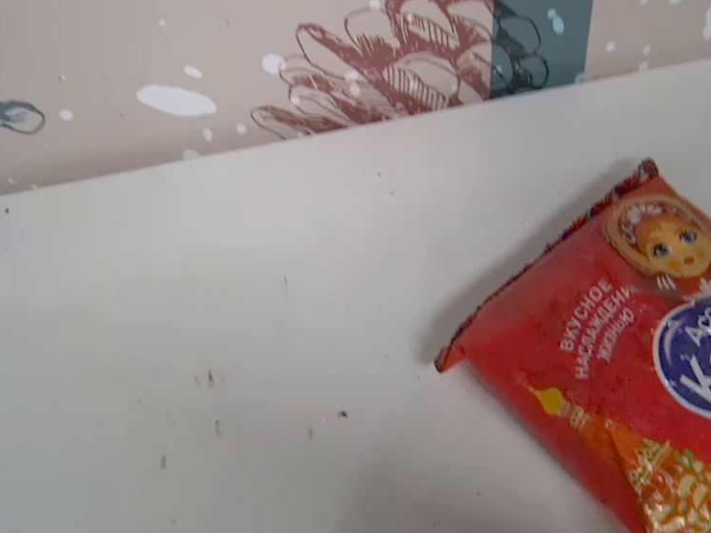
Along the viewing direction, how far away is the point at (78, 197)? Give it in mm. The point at (78, 197) sits about 568 mm away.
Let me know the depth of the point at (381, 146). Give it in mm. Its depth is about 570 mm.
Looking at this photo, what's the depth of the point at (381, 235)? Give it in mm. 514 mm from the camera.
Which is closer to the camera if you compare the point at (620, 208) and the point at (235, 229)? Looks like the point at (620, 208).
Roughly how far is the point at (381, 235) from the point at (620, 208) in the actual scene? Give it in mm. That's roughly 174 mm.
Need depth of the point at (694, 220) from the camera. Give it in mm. Somewhere near 425 mm.
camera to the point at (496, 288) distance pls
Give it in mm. It's roughly 476 mm from the lens.
